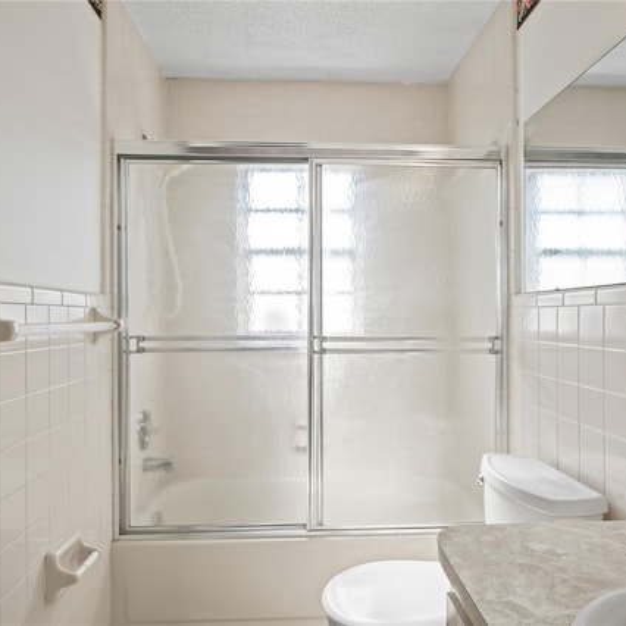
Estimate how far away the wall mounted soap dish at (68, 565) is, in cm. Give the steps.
Endpoints: (44, 593), (99, 549)
True size: about 18.8 cm
Size in pixels = sqrt((99 - 44)^2 + (593 - 549)^2) = 70 px
Focal length: about 520 px
Depth = focal length * true size / size in pixels = 520 * 18.8 / 70 = 139.7 cm
